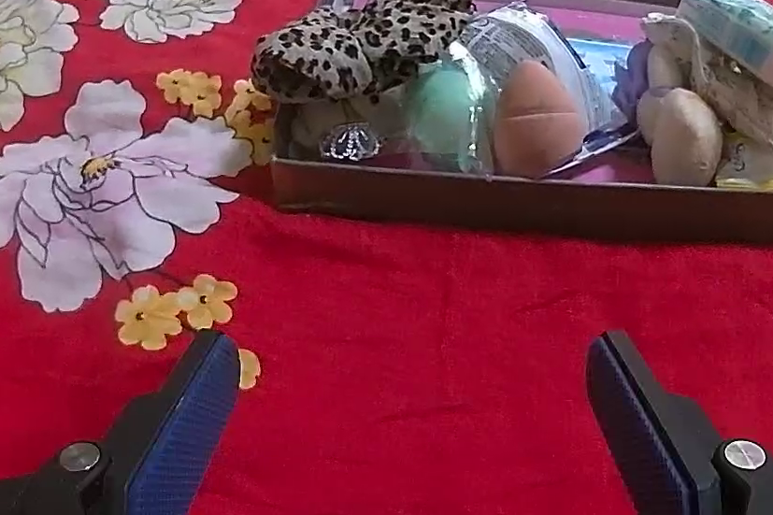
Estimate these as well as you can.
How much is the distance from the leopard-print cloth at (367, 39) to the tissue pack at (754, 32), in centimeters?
17.7 cm

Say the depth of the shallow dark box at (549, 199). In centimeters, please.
24.5 cm

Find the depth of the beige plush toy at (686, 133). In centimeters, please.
24.4 cm

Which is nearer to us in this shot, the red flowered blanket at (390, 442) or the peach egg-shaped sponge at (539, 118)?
The red flowered blanket

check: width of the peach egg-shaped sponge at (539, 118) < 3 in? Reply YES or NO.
YES

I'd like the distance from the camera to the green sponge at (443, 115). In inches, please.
9.5 in

